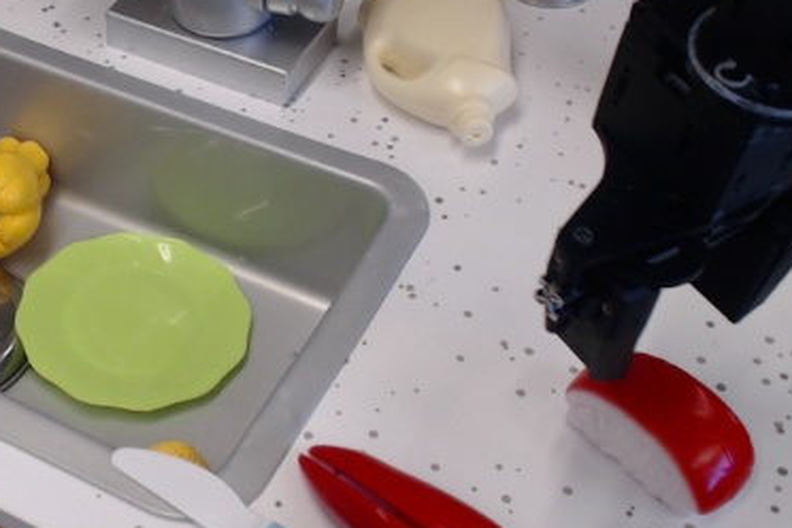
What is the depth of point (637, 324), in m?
0.35
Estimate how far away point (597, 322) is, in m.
0.35
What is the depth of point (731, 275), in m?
0.39
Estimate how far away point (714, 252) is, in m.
0.40
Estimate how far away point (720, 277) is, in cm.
39.9
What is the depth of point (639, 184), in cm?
34.5
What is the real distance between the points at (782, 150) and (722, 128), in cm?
2.0
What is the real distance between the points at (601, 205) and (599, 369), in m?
0.06
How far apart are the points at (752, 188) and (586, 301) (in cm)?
5.1
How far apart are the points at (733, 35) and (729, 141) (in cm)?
2.7
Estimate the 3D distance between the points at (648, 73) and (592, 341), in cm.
7.6
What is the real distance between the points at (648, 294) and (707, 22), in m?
0.07
